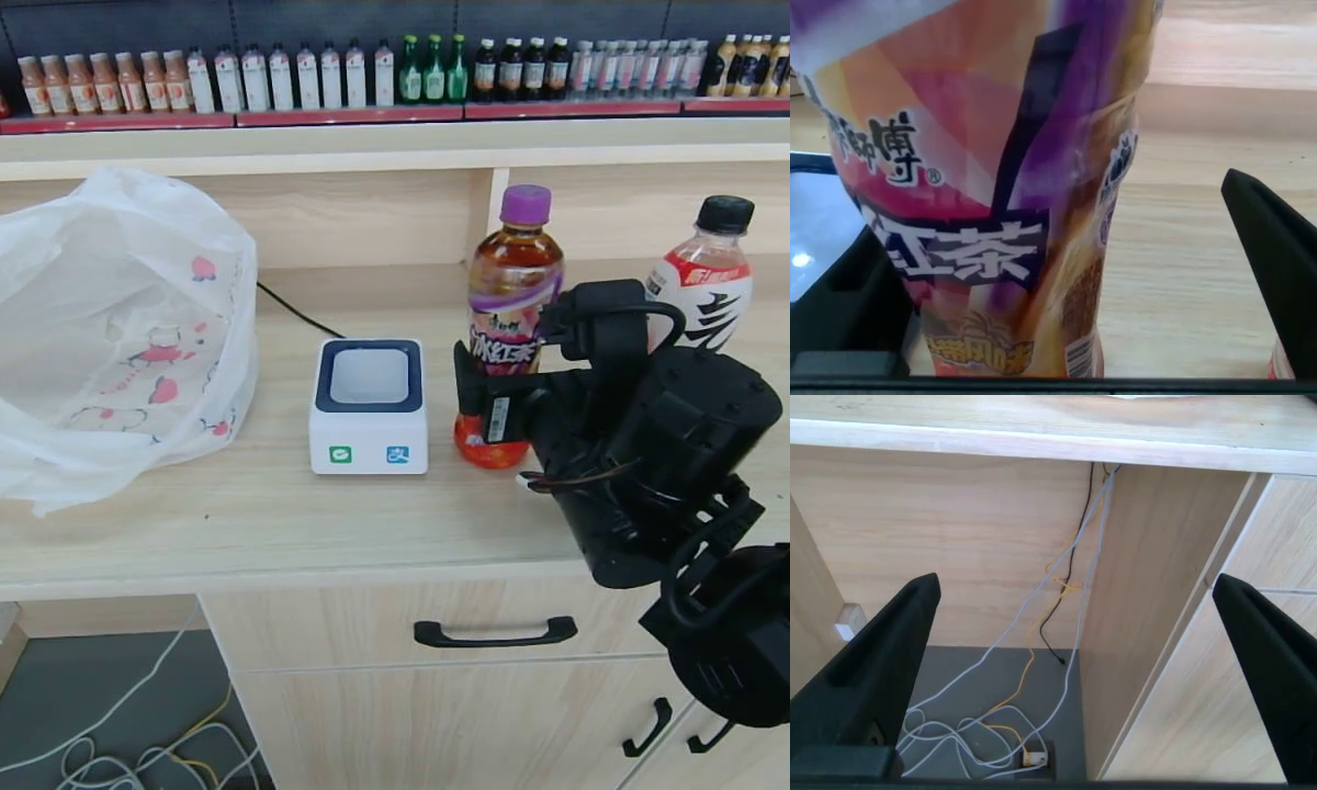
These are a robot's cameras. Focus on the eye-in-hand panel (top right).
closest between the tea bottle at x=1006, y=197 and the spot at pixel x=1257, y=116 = The tea bottle at x=1006, y=197.
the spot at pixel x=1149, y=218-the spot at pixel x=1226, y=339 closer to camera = The spot at pixel x=1226, y=339.
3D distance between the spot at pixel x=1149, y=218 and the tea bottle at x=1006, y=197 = 8.7 inches.
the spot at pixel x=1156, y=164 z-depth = 12.5 inches.
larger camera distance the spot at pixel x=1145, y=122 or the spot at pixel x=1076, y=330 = The spot at pixel x=1145, y=122.
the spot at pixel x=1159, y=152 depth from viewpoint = 13.1 inches.
